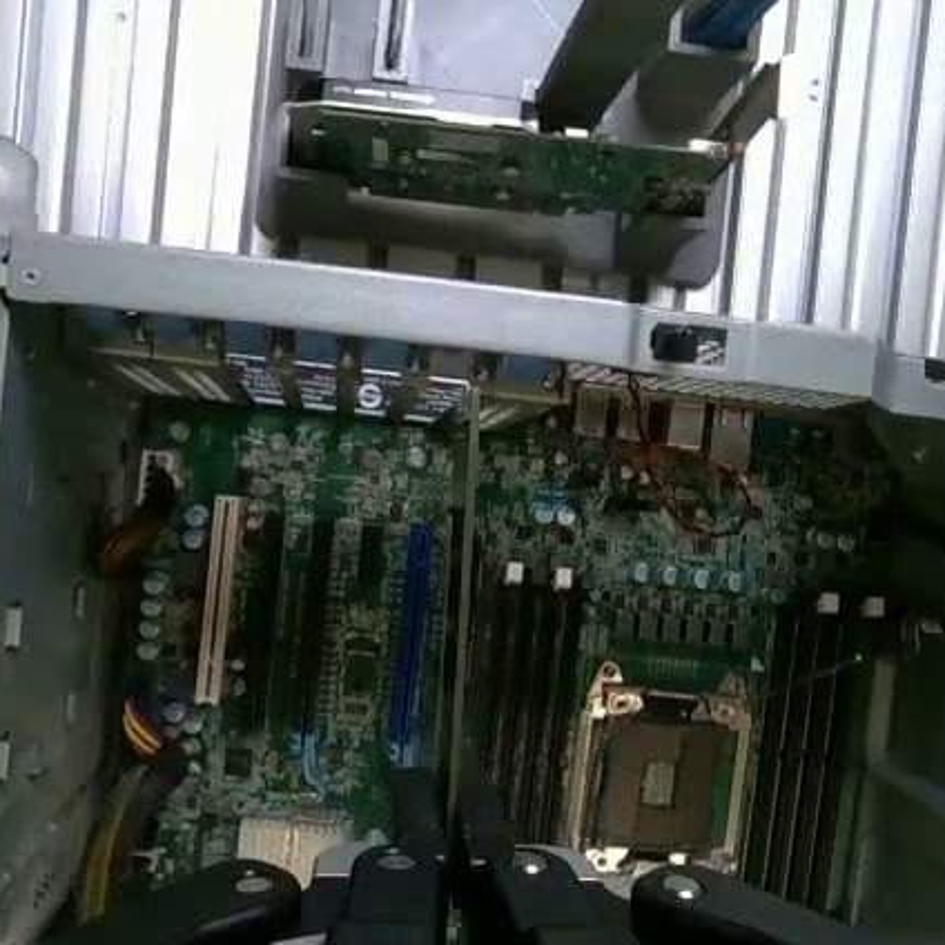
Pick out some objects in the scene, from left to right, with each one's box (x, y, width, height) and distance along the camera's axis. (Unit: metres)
- green motherboard: [127, 401, 760, 479]; 0.375 m
- green circuit board: [290, 103, 441, 113]; 0.335 m
- computer processor: [566, 660, 187, 211]; 0.386 m

